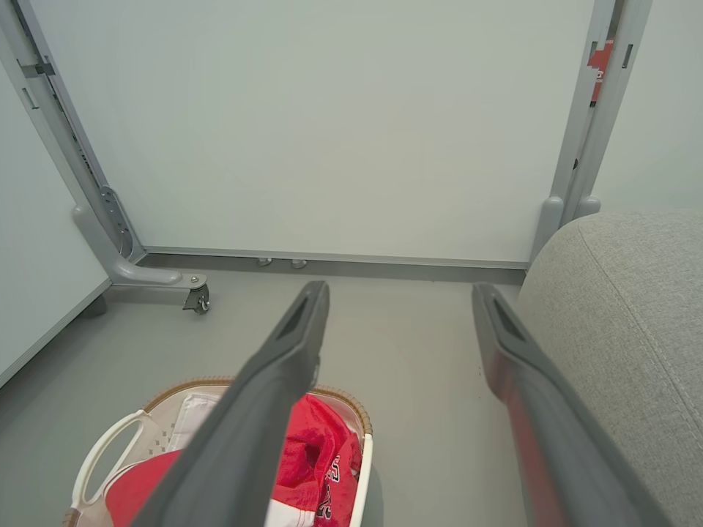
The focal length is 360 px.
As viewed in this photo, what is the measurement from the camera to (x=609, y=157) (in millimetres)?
645

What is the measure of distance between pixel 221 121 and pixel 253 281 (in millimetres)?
399

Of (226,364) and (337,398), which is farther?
(226,364)

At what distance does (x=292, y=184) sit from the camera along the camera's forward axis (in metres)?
0.825

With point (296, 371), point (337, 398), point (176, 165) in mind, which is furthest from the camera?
point (176, 165)

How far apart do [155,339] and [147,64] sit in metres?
0.566

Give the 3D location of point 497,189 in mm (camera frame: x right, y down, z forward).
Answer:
(299, -152, 725)

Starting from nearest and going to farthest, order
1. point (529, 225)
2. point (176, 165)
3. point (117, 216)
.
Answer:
point (529, 225), point (176, 165), point (117, 216)

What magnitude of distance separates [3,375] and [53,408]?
0.103m

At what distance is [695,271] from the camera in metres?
0.290

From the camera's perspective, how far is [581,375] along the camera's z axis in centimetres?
30.8

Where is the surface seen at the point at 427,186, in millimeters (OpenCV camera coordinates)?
(159, -162, 755)

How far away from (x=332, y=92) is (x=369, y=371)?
534 mm

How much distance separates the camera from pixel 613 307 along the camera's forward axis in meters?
0.310

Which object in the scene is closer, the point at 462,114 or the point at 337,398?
the point at 337,398

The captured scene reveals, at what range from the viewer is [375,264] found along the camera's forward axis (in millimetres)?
999

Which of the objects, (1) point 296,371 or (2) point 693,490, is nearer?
(1) point 296,371

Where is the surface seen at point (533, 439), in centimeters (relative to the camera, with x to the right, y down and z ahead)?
(3.4, 3.3, 6.1)

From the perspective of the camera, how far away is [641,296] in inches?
11.69

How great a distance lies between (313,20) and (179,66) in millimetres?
282

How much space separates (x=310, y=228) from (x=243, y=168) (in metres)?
0.191

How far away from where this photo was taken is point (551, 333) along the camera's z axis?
38.2cm

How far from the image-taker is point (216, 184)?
2.853 ft
